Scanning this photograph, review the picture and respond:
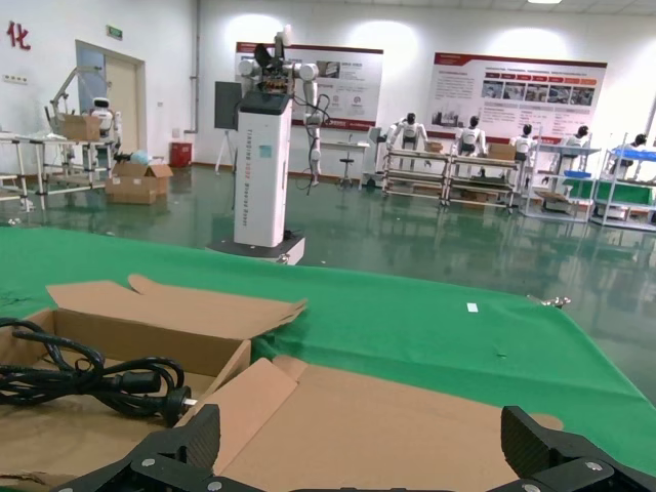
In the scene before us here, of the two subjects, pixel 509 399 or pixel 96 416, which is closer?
pixel 96 416

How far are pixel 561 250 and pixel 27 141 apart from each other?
5523 millimetres

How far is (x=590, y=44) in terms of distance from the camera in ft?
19.10

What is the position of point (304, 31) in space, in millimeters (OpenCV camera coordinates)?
(-399, -3434, 6307)

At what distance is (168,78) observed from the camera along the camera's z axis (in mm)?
6403

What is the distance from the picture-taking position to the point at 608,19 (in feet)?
18.79

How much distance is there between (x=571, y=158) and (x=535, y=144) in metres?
0.56

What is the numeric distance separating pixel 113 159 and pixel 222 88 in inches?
83.27

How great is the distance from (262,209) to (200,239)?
49.98 inches

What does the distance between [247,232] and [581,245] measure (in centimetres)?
378.6

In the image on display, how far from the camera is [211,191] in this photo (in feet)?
18.47

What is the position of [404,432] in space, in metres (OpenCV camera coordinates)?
(0.071, 0.175, 0.381)

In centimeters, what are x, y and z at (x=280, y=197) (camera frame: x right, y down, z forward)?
(-32.7, -33.5, 263.9)

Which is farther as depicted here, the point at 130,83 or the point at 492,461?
the point at 130,83

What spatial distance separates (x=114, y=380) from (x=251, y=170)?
225.4cm

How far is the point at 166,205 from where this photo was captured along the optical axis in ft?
15.31

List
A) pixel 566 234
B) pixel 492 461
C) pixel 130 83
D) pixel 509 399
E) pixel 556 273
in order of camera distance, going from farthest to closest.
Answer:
pixel 130 83
pixel 566 234
pixel 556 273
pixel 509 399
pixel 492 461

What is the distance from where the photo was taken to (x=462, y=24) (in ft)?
19.72

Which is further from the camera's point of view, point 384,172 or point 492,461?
point 384,172

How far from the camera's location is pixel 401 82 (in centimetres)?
634.7

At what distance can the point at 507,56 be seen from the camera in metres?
6.00

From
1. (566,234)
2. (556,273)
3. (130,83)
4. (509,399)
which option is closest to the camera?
(509,399)

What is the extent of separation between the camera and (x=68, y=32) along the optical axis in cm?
487.3
